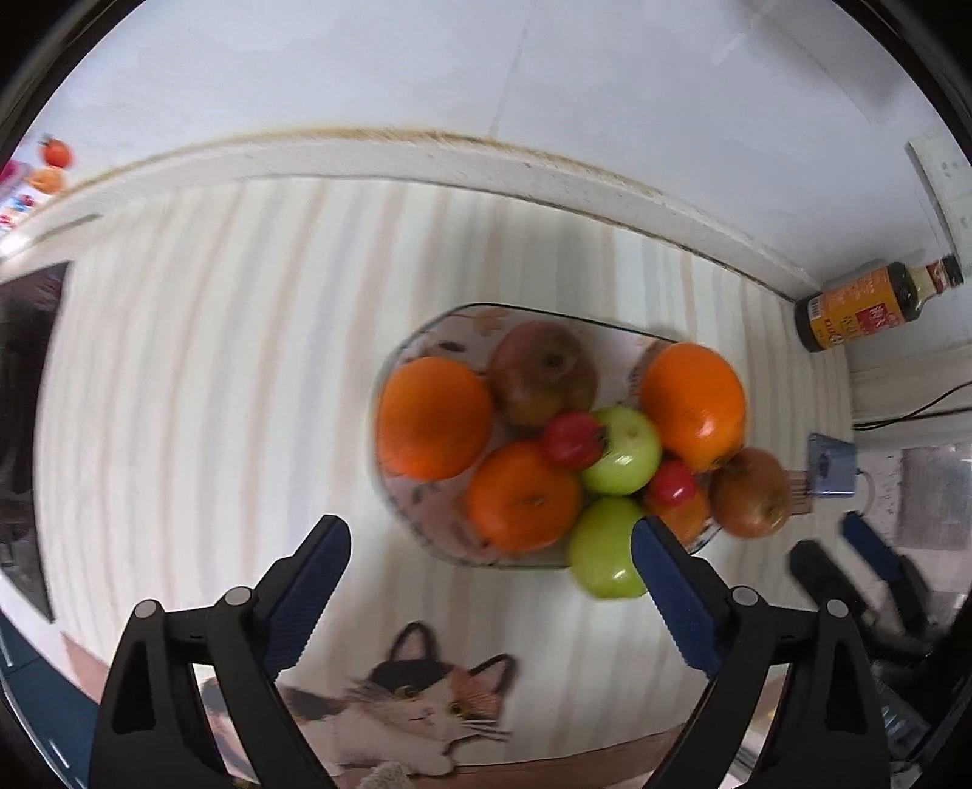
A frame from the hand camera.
**Tell me the width of the large orange near x=437, y=406 in the real world. (in m) No need to be exact. Use a full sentence.**
Side to side, the width of the large orange near x=437, y=406 is about 0.06 m.

**Tell me how wide the red fruit near x=571, y=439 is. (in m) No need to be exact. Use a full sentence.**
For the red fruit near x=571, y=439, the width is 0.03 m.

**What's the camera depth reading for the large orange near x=437, y=406 (m)? No need to be exact. Use a full sentence.**
The large orange near x=437, y=406 has a depth from the camera of 0.17 m.

**What depth does the camera see the red fruit near x=571, y=439 at (m)? No need to be exact. Use a full sentence.**
The depth at the red fruit near x=571, y=439 is 0.17 m.

**The smaller green apple near x=599, y=551 is how far from the camera (m)? No need to be exact. Use a full sentence.**
The camera's distance to the smaller green apple near x=599, y=551 comes out to 0.18 m.

